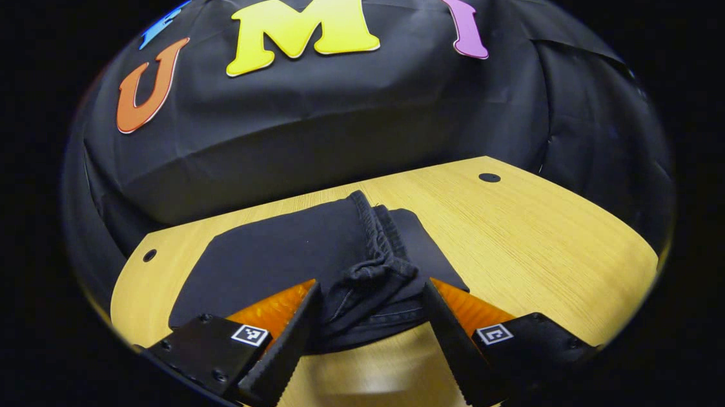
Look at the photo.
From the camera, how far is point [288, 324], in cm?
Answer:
8.5 cm
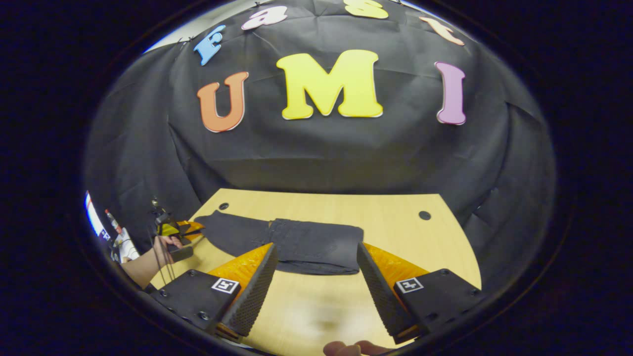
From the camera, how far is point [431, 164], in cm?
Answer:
54.7 cm
